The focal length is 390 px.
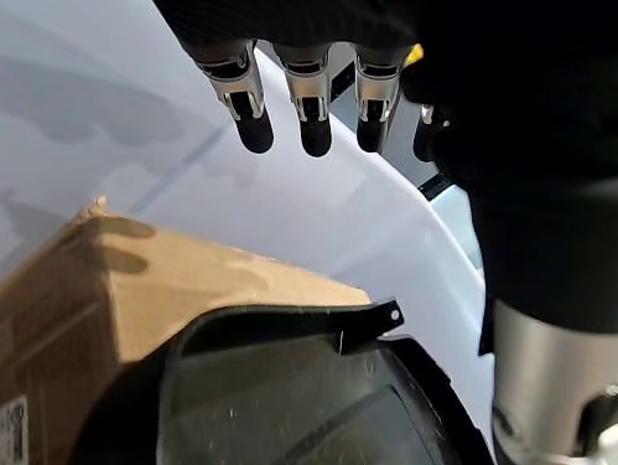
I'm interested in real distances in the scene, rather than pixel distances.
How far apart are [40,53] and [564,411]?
193 millimetres

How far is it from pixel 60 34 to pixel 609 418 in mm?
195

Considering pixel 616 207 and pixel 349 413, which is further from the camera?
pixel 349 413

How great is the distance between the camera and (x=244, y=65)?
5.02 inches

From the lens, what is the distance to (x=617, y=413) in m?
0.07

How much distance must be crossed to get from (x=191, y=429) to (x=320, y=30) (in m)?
0.10

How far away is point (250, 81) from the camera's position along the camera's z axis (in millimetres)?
137

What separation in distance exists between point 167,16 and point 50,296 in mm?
106

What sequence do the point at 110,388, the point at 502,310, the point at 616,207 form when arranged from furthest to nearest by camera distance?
the point at 110,388 → the point at 502,310 → the point at 616,207

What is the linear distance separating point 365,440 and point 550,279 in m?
0.12

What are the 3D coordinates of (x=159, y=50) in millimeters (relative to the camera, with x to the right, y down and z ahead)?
(-60, -73, 162)

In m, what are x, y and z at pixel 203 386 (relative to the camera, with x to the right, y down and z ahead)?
(-0.029, 0.043, 0.112)

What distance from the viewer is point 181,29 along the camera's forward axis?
0.291 ft

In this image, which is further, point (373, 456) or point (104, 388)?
point (373, 456)

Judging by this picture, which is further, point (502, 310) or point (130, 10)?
point (130, 10)

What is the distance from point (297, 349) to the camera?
155mm

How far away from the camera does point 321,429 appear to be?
0.14 metres

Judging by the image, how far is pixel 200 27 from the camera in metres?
0.09

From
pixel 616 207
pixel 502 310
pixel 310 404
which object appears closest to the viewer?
pixel 616 207

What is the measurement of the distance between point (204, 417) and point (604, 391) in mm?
92

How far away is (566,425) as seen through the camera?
0.07m

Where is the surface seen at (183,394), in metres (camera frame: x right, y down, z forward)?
(-0.033, 0.043, 0.105)

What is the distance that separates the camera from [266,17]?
0.256 feet
